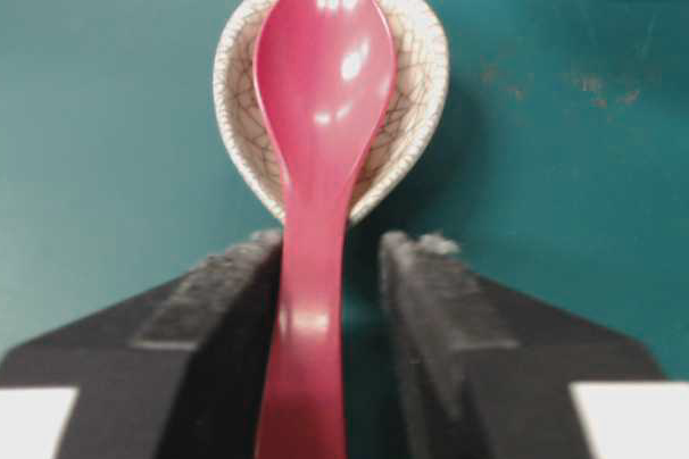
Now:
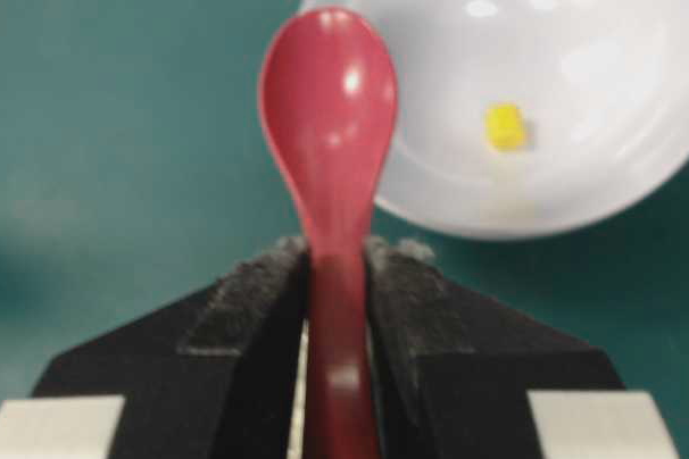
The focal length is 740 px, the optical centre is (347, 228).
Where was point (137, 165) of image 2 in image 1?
out of view
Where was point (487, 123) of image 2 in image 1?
out of view
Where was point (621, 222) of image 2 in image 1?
out of view
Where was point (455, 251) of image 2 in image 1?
[549, 33]
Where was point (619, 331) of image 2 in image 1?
out of view
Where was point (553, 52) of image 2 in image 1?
out of view
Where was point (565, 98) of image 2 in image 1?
out of view
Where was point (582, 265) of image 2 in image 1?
out of view
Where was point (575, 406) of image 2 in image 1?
on the gripper
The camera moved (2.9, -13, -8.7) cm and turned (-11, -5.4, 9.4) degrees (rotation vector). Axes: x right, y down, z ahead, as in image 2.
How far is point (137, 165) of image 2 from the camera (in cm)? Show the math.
Same point in image 1: out of view, so can't triangulate
Depth ≈ 34.2 cm
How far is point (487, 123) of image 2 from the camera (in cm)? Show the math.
Same point in image 1: out of view, so can't triangulate
Depth ≈ 30.3 cm
